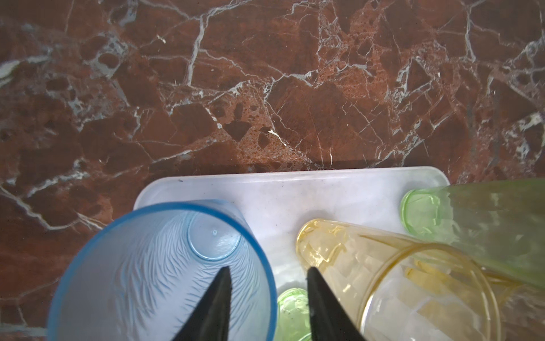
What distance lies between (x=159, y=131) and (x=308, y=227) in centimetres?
19.6

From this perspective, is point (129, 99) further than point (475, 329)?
Yes

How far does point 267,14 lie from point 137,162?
0.228 m

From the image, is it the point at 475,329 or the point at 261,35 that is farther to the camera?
the point at 261,35

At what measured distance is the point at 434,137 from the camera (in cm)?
27.2

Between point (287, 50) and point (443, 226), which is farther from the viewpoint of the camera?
point (287, 50)

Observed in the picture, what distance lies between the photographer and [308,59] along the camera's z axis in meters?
0.247

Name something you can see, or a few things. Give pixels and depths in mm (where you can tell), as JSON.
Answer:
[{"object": "tray", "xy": [294, 192], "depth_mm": 229}, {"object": "blue glass", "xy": [165, 266]}]

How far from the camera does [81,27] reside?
20.5 cm

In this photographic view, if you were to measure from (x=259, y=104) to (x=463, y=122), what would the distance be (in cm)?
30.4

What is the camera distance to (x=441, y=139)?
0.273 m

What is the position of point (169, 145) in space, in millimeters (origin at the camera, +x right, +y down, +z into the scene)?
(-113, -25, 212)

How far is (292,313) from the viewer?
0.713 ft

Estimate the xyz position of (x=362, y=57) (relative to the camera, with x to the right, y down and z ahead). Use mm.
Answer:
(125, -142, 261)

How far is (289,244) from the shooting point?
8.83 inches

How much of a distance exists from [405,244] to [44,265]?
0.309m

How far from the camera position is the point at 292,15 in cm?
24.7

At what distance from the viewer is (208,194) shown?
0.693 feet
